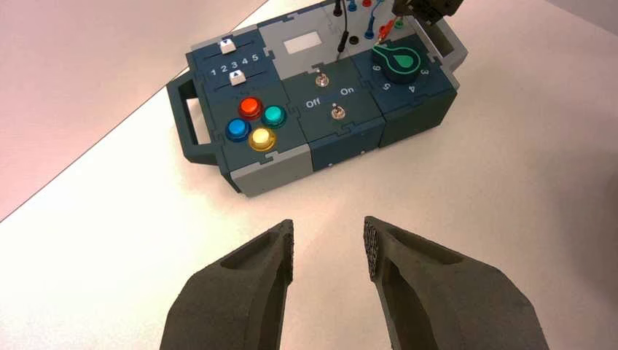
Range to the spot at <52, 227>? (Unit: cm) Reply in plain English.
=> About 45.4 cm from the camera.
Range to the box at <342, 139>? (Unit: cm) Reply in plain English.
=> About 39.0 cm from the camera.
Range to the spot at <417, 175>? (Unit: cm) Reply in plain English.
=> About 45.1 cm from the camera.
Range to the spot at <474, 152>? (Unit: cm) Reply in plain English.
=> About 45.7 cm from the camera.
Range to the spot at <52, 277>? (Unit: cm) Reply in plain English.
=> About 42.9 cm from the camera.
Range to the spot at <466, 159>? (Unit: cm) Reply in plain English.
=> About 45.5 cm from the camera.
At what distance from the camera does the spot at <481, 125> appear? (Unit: cm) Reply in plain English.
=> I'd say 47.2 cm.
How far from the camera would you say the spot at <364, 142> is? (Unit: cm) Reply in plain English.
=> Around 41.7 cm.
